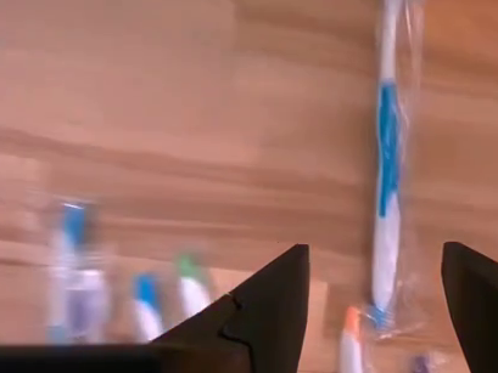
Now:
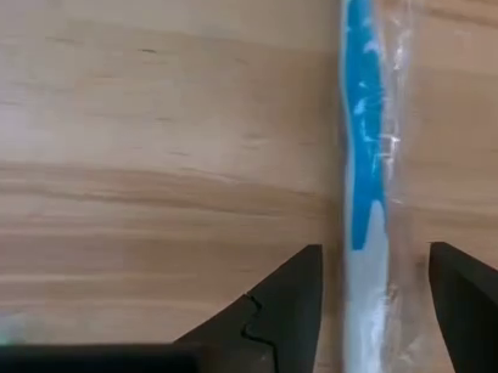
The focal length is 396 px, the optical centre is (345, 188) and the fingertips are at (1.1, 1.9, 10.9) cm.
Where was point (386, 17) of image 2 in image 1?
[401, 91]
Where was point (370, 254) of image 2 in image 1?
[389, 221]
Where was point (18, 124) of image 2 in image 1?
[202, 142]
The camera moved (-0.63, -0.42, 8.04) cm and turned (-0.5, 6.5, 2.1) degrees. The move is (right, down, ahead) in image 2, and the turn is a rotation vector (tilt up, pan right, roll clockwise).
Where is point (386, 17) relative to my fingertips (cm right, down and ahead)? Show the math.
In image 1: (401, 91)
Lens distortion: small
Corrected for the turn = (401, 91) rotated by (0.5, -6.5, -2.1) degrees = (352, 87)
Disparity in y = 87 - 17 = 70 px
Pixels from centre = 87 - 188 = -101 px
Depth = (focal length × move down - pixels from centre × move ahead) / disparity = (396 × (-0.42) - (-101) × 8.04) / 70 = (-166.32 - (-812.04)) / 70 = 645.72 / 70 = 9.2 cm
Right of the camera = (x - centre x) × depth / focal length = (386 - 345) × 9.2 / 396 = 1.0 cm
Down from the camera = (y - centre y) × depth / focal length = (17 - 188) × 9.2 / 396 = -4.0 cm
Offset = (right, down, depth) - fingertips = (1.0, -4.0, 9.2) - (1.1, 1.9, 10.9) = (-0.1, -5.9, -1.7) cm
Would the fingertips close on that exact spot? no
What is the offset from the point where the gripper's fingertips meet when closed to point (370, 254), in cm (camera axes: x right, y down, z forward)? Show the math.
In image 1: (389, 221)
Lens distortion: small
Corrected for the turn = (389, 221) rotated by (0.5, -6.5, -2.1) degrees = (345, 217)
Disparity in y = 217 - 254 = -37 px
Pixels from centre = 217 - 188 = 29 px
Depth = (focal length × move down - pixels from centre × move ahead) / disparity = (396 × (-0.42) - 29 × 8.04) / (-37) = (-166.32 - 233.16) / (-37) = -399.48 / (-37) = 10.8 cm
Right of the camera = (x - centre x) × depth / focal length = (370 - 345) × 10.8 / 396 = 0.7 cm
Down from the camera = (y - centre y) × depth / focal length = (254 - 188) × 10.8 / 396 = 1.8 cm
Offset = (right, down, depth) - fingertips = (0.7, 1.8, 10.8) - (1.1, 1.9, 10.9) = (-0.4, -0.1, -0.1) cm
Would the fingertips close on that exact spot? yes
